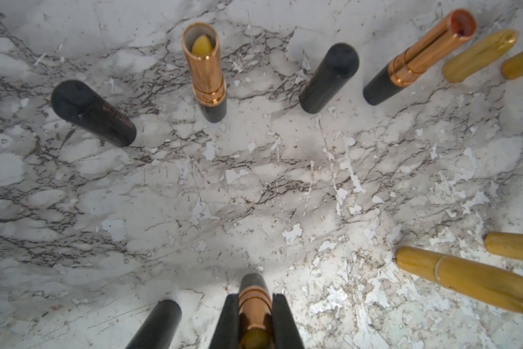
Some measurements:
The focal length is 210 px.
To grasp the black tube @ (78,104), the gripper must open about 2 cm.
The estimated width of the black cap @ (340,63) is 2 cm.
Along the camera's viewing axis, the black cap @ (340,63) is 12 cm out.
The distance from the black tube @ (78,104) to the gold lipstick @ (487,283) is 22 cm.
